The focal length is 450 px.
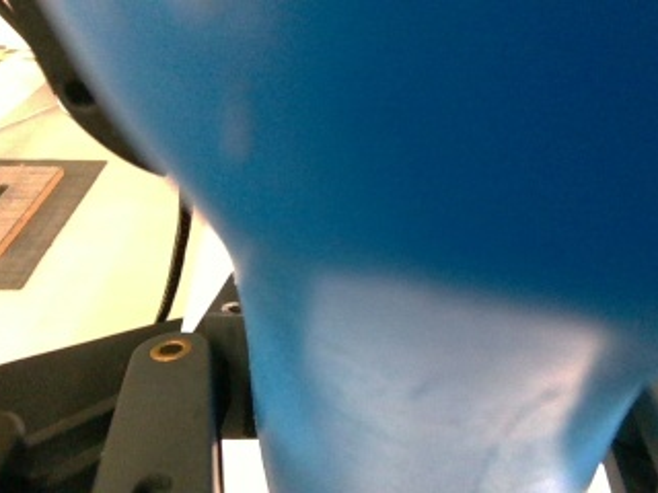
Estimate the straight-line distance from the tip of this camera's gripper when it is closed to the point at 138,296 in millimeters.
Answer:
1131

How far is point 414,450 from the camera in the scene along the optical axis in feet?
0.220

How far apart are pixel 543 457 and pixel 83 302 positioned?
48.05 inches

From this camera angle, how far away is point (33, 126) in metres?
1.781

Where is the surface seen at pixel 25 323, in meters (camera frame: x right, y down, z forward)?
(-0.698, 0.178, 1.055)

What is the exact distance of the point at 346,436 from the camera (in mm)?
69

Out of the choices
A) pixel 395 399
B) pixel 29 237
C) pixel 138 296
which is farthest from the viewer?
pixel 29 237

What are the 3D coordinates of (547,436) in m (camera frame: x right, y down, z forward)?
(0.032, 0.028, 0.064)

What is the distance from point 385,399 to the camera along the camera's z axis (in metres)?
0.062

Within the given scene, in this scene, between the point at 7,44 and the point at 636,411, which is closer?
the point at 636,411

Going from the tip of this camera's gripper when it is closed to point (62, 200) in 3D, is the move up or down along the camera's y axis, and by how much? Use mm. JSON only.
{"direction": "up", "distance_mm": 153}

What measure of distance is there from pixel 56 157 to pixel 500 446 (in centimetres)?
186.8

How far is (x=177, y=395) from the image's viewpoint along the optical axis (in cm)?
6.8

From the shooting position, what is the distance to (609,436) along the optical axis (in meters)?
0.067

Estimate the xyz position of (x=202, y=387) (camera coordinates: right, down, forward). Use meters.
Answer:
(-0.019, 0.022, 0.069)

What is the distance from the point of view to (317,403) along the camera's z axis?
0.067 m

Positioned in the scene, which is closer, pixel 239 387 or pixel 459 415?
pixel 459 415

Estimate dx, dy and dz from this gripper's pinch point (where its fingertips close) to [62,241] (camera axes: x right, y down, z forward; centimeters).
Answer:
(-75.7, -2.3, 116.6)

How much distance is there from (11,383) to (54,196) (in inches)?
48.68

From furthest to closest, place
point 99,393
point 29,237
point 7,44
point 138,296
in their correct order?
point 7,44
point 29,237
point 138,296
point 99,393

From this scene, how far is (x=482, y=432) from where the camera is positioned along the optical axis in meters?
0.064

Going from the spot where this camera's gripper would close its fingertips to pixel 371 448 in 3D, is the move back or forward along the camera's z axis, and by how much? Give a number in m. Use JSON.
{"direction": "back", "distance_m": 0.043}

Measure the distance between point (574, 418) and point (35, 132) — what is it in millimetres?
2090

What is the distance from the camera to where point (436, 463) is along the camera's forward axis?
0.068 meters

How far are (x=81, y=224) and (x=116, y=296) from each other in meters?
0.346

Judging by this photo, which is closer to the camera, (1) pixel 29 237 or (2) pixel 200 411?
(2) pixel 200 411

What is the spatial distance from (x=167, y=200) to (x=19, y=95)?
43.92 inches
